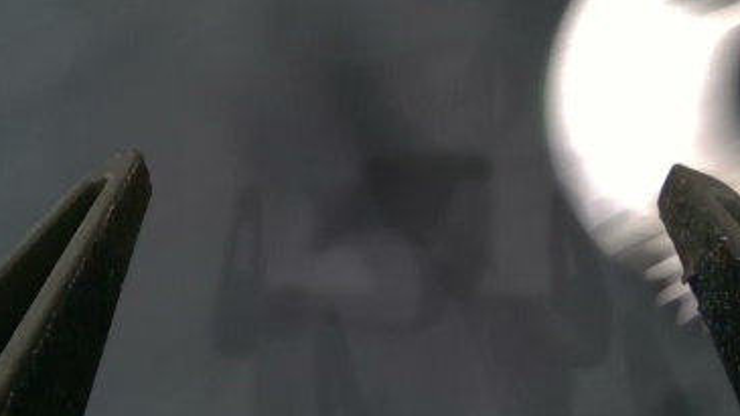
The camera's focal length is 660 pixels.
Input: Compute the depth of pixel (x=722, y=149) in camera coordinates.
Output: 21.8 cm
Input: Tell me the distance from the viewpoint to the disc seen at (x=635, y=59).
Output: 21.4 cm
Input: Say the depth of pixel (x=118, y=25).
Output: 22.3 cm
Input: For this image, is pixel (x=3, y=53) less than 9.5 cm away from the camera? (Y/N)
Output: N
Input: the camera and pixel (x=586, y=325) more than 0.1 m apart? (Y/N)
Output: Y
